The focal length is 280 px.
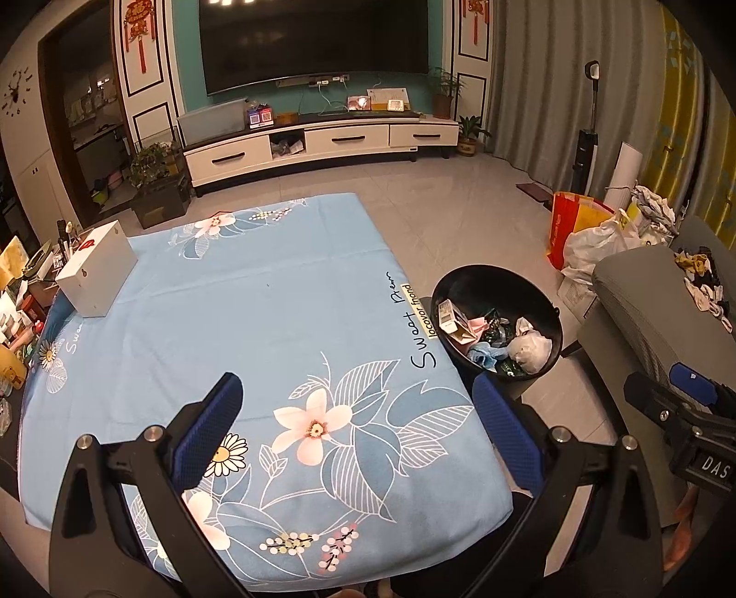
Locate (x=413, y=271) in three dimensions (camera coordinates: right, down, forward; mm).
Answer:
(226, -98, 1110)

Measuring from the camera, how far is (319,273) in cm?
46.5

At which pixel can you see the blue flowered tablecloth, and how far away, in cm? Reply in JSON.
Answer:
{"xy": [258, 322], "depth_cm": 39.6}

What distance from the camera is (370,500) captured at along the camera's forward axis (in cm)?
23.0

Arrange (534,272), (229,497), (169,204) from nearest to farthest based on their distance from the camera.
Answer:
(229,497), (534,272), (169,204)

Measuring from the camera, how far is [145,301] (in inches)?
16.98

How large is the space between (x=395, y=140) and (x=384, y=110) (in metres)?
0.287

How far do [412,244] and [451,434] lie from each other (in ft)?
3.429

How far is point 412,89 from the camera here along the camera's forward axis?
71.39 inches

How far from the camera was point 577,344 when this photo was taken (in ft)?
2.335

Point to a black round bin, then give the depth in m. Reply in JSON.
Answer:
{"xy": [499, 322], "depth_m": 0.421}

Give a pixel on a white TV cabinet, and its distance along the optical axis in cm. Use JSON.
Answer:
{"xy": [321, 143], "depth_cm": 173.3}

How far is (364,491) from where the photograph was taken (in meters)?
0.238

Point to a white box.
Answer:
(97, 276)

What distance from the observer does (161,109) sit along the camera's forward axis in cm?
137.5

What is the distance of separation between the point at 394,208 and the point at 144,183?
1.801 meters

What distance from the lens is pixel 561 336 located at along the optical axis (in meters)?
0.345

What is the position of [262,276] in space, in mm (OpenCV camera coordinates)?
(-161, -34, 467)

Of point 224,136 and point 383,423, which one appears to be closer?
point 383,423

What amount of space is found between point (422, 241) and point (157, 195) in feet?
5.414

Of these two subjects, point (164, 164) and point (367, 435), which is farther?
point (164, 164)
